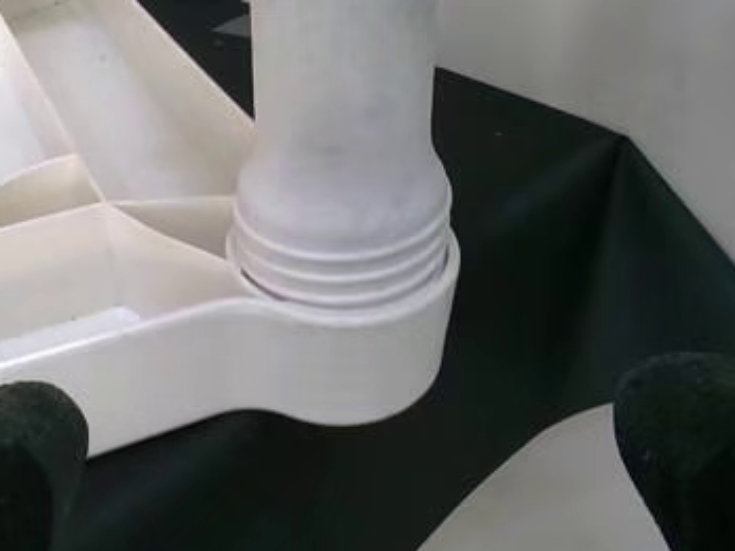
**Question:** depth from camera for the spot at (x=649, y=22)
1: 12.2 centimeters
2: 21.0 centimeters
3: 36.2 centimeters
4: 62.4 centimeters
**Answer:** 3

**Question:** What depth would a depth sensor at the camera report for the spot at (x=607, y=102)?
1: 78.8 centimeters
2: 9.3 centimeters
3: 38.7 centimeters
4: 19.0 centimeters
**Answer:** 3

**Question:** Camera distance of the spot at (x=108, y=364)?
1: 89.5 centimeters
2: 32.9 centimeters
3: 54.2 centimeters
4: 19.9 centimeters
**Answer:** 4

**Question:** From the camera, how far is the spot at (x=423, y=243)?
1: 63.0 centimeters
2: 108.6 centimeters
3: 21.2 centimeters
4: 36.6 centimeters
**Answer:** 3

